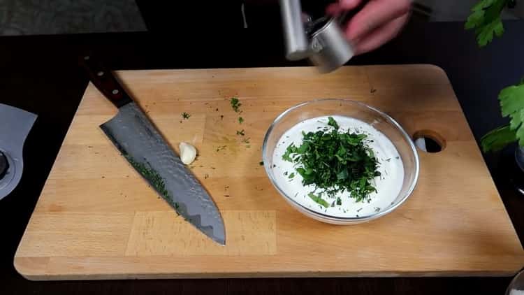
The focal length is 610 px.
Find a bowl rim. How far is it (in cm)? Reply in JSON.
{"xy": [328, 216], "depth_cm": 68.6}
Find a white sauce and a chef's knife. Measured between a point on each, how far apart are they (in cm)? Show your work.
White sauce: at (348, 203), depth ≈ 71.8 cm
Chef's knife: at (154, 155), depth ≈ 78.3 cm
Difference in the image plane ≈ 24.6 cm
Depth difference = 78.3 - 71.8 = 6.5 cm
Total distance = √(difference in the image plane² + depth difference²) = √(24.6² + 6.5²) = 25.4 cm
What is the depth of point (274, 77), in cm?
89.0
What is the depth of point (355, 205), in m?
0.717
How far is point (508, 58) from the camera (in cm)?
94.1
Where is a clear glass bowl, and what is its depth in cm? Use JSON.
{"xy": [354, 113], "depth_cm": 82.8}
